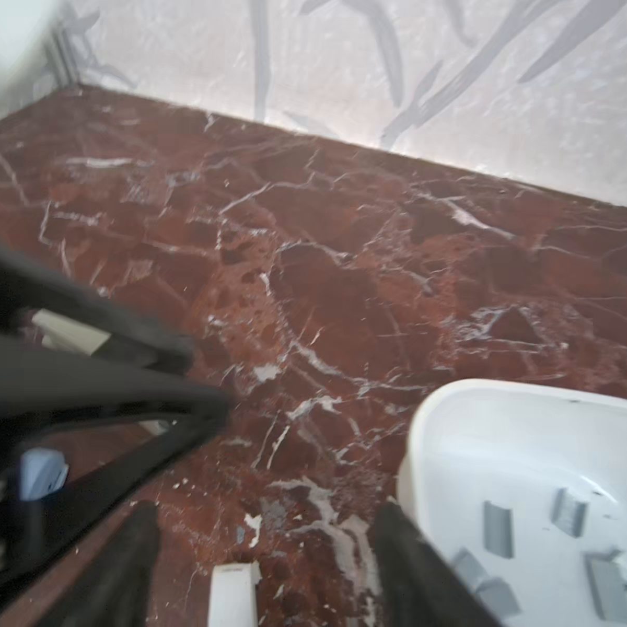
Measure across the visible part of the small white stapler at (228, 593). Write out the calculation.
Actual size ≈ 2.4 cm
Opposite edges: (209, 592), (255, 595)
Size in the image = √((255 - 209)² + (595 - 592)²) = 46 px
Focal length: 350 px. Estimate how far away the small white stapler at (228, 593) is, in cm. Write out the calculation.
Distance from the camera = focal length × actual size / size in the image = 350 × 2.4 / 46 = 18.3 cm
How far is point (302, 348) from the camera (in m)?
0.294
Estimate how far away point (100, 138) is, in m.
0.508
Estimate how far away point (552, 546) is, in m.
0.207
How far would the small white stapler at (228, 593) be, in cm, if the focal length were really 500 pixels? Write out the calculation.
Distance from the camera = focal length × actual size / size in the image = 500 × 2.4 / 46 = 26.1 cm
